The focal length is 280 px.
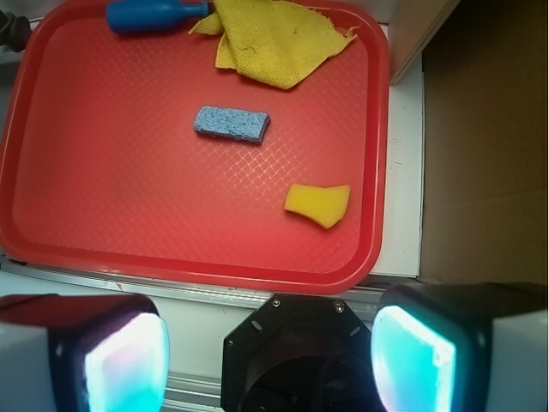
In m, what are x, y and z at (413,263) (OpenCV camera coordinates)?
(0.157, 0.055, 0.285)

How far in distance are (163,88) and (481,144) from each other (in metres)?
0.307

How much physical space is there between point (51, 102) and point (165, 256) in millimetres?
228

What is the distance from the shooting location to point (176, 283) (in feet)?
0.944

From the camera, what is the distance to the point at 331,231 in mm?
288

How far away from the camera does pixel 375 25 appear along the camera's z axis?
0.297 m

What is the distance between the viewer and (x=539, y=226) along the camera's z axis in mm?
149

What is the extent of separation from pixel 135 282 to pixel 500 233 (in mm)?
320

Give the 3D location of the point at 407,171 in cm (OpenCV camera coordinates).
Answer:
(15.6, -4.1, 29.5)

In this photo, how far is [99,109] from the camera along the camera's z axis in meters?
0.308

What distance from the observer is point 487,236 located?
7.68 inches

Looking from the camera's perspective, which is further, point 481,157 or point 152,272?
point 152,272

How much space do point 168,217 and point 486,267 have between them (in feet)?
0.922

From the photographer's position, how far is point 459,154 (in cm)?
23.6

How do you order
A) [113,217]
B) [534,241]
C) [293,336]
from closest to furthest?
[534,241] < [293,336] < [113,217]

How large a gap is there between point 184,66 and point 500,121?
30.0cm

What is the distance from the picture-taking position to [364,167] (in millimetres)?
292

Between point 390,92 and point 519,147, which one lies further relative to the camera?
point 390,92

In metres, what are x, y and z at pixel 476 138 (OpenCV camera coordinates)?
(0.172, -0.057, 0.214)

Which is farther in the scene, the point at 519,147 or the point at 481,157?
the point at 481,157

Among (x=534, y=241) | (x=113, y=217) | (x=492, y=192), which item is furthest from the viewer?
(x=113, y=217)

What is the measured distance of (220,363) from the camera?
28.1 centimetres

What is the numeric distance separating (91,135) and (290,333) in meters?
0.294
